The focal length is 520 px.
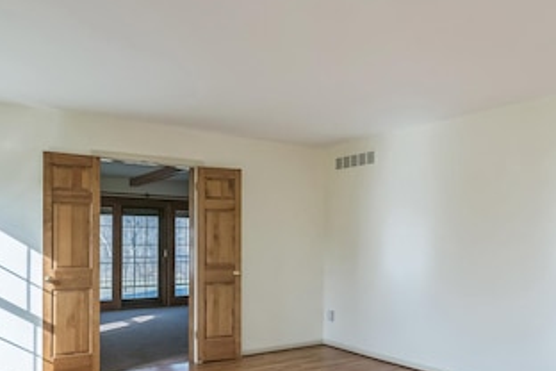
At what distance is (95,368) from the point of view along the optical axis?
5.50 m

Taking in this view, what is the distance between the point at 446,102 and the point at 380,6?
198cm

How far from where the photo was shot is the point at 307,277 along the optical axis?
6.77 meters

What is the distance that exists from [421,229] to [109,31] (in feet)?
11.0

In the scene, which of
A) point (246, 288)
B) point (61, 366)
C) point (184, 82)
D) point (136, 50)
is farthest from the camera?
point (246, 288)

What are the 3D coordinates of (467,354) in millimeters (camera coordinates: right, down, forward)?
(1818, 1621, 4605)

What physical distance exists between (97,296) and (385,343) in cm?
304

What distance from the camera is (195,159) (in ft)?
20.5

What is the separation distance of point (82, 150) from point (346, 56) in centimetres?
323

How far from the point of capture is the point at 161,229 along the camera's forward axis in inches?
471

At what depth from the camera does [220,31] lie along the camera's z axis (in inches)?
131

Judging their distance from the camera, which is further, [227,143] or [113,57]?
[227,143]

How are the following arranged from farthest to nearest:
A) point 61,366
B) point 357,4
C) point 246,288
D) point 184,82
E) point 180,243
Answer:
1. point 180,243
2. point 246,288
3. point 61,366
4. point 184,82
5. point 357,4

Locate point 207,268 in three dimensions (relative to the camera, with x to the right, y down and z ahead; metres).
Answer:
(-0.75, 0.96, 6.13)

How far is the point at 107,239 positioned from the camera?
37.0 feet

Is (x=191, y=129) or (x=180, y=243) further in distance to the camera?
(x=180, y=243)

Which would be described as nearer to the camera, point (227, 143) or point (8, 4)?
point (8, 4)

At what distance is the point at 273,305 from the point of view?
6.51 meters

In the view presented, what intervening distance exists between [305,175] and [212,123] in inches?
59.7

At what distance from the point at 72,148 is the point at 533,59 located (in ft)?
14.4

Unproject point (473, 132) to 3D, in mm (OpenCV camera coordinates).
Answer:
(1875, -509, 4792)

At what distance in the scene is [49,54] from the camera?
397cm

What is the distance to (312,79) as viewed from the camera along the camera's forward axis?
13.5ft
